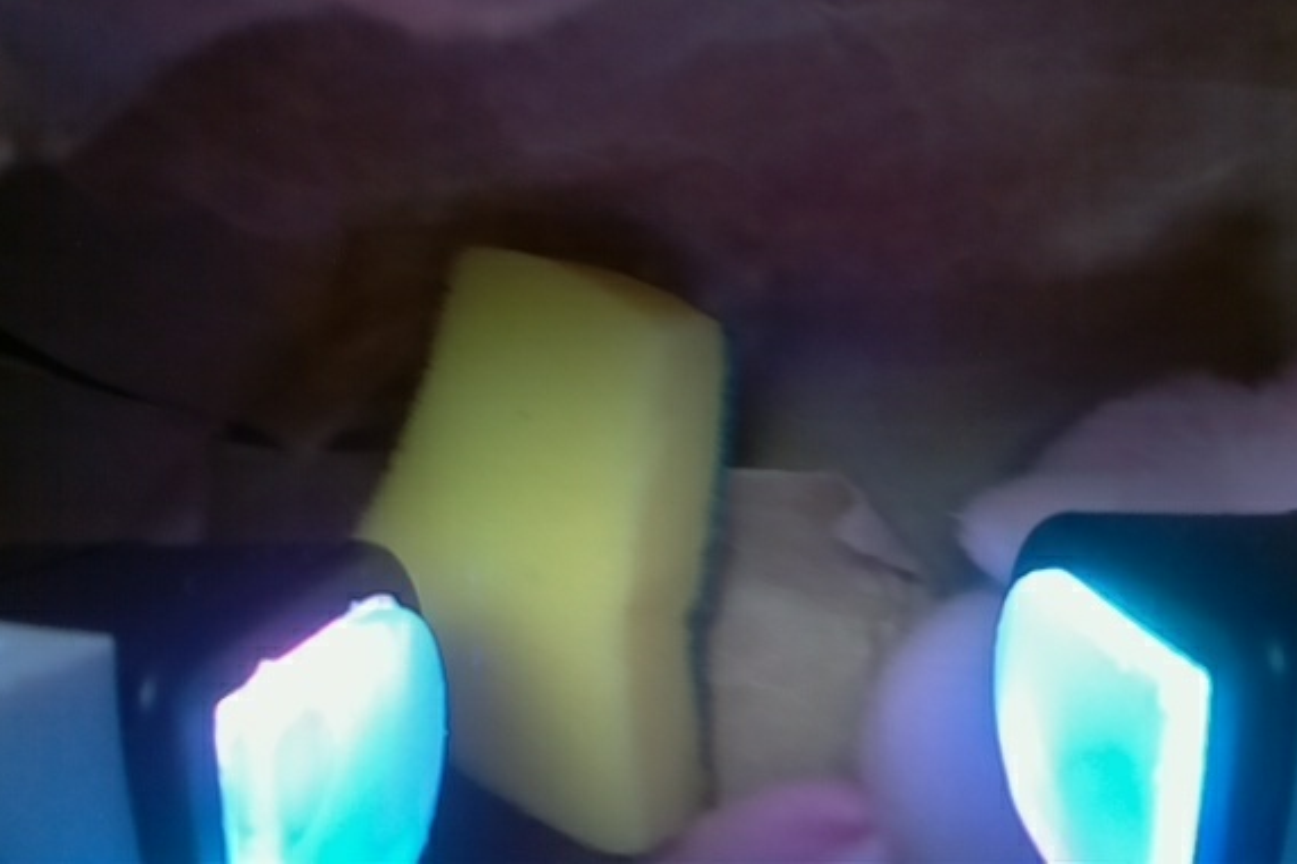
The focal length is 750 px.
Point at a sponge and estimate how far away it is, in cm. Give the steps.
Location: (545, 495)
Edge pixels: (523, 807), (554, 261)
Size in pixels = √((554 − 523)² + (807 − 261)²) = 547 px
Physical size ≈ 5.8 cm
Distance from the camera = focal length × physical size ÷ size in pixels = 750 × 5.8 ÷ 547 = 8.0 cm
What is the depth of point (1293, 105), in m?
0.084
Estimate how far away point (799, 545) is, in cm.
9.7
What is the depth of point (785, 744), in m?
0.091
